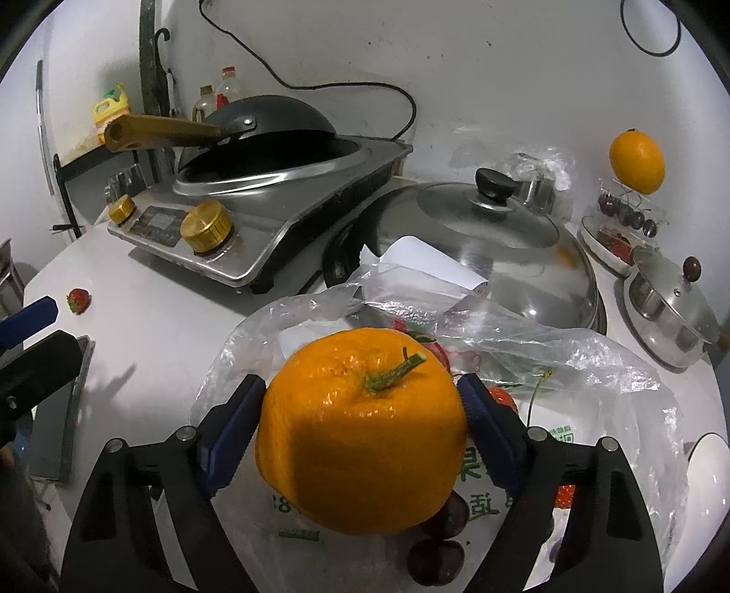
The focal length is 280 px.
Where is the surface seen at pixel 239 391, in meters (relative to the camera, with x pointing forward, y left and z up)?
(0.096, 0.046, -0.035)

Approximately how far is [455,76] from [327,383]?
1.756 ft

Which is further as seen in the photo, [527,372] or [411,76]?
[411,76]

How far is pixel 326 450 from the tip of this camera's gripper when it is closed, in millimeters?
56

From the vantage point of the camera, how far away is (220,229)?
180mm

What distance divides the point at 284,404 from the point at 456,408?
61 mm

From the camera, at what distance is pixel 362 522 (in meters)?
0.075

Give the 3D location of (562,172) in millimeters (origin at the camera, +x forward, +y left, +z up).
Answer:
(291, -284, 178)

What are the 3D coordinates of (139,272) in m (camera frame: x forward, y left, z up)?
(0.291, 0.299, 0.035)

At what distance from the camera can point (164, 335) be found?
213mm

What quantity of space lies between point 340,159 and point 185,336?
24.2cm

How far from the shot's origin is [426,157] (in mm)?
491

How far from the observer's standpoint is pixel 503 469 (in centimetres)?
6.4

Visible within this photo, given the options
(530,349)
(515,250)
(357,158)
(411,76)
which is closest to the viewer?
(530,349)

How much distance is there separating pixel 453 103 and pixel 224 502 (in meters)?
0.601

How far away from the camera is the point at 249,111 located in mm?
323

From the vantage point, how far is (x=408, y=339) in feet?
0.361

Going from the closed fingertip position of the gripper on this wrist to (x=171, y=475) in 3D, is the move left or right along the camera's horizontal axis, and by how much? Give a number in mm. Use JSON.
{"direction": "left", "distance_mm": 50}

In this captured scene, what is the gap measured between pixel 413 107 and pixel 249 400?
1.770 ft

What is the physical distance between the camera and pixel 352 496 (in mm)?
73

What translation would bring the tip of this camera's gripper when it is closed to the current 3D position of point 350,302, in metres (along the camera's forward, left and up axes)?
(0.022, 0.007, 0.034)

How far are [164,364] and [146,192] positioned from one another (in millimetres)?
285

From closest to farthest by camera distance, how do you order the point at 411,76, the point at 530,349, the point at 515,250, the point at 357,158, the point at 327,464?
the point at 327,464
the point at 530,349
the point at 515,250
the point at 357,158
the point at 411,76

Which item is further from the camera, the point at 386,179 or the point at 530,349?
the point at 386,179

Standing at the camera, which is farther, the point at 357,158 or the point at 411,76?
the point at 411,76

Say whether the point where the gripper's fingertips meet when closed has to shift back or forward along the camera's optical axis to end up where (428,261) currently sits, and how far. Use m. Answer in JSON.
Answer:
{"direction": "forward", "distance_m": 0.033}

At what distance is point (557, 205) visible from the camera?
0.388m
